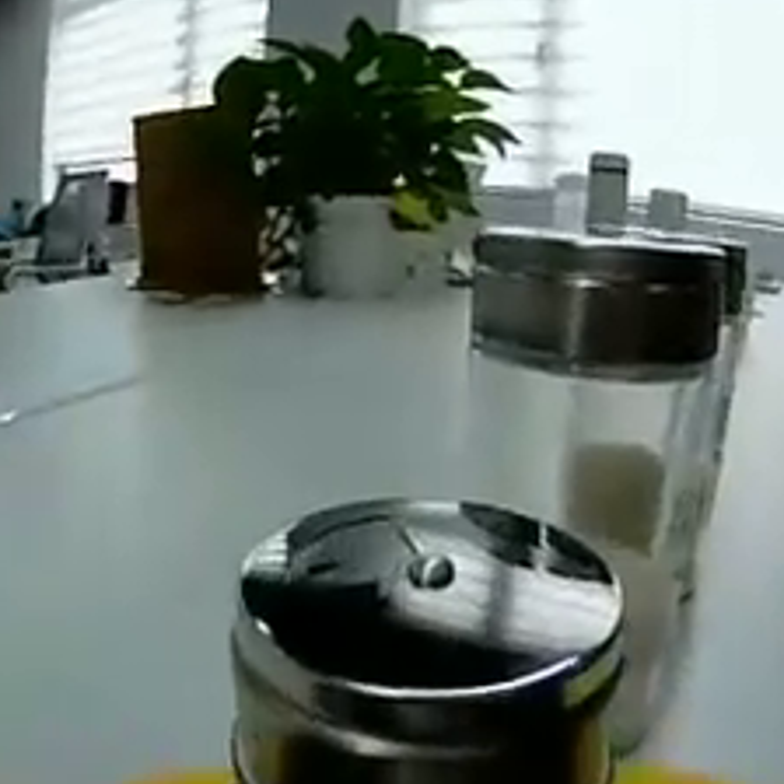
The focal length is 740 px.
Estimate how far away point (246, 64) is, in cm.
82.8
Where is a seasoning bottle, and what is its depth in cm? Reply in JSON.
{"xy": [593, 327], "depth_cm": 12.9}
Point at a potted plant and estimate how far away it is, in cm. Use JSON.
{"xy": [358, 141], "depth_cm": 83.9}
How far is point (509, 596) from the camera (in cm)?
7.9
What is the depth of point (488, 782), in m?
0.068
